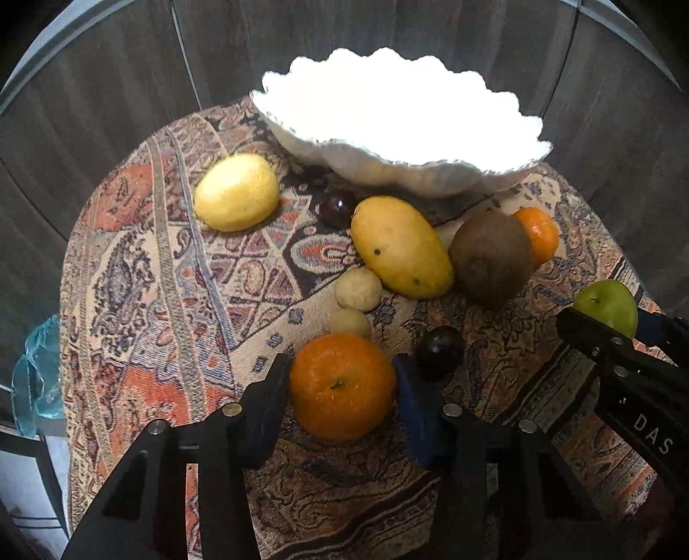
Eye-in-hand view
**Question:** Could you tell me how far apart the lemon @ column 237, row 192 and the dark plum @ column 439, row 349 really are? Tell me briefly.
**Answer:** They're about 0.152 metres apart.

**Question:** Check which of the dark plum @ column 439, row 349 and the lemon @ column 237, row 192 is farther from the camera. Tell me briefly.
**Answer:** The lemon is further.

**Question:** Find the distance between the yellow mango @ column 401, row 246 and the camera. Tell me briefly.
**Answer:** The depth is 0.143 metres.

**Question:** Which sits further from the lens, point column 421, row 390 or point column 452, row 221? Tell me briefly.
**Answer:** Looks like point column 452, row 221.

**Question:** How far is point column 333, row 214 from me, looking through this camera? Tell me briefly.
**Answer:** Around 0.175 metres.

**Question:** What's the depth to point column 473, row 168? Tell me briefly.
**Answer:** Its depth is about 0.122 metres.

**Question:** What is the true 3D distance from point column 355, row 185 to the yellow mango @ column 401, row 246? Tell me briefly.
**Answer:** Close to 0.094 metres.

**Question:** Camera distance of point column 284, row 362? Tell me briefly.
**Answer:** Depth: 0.107 metres.

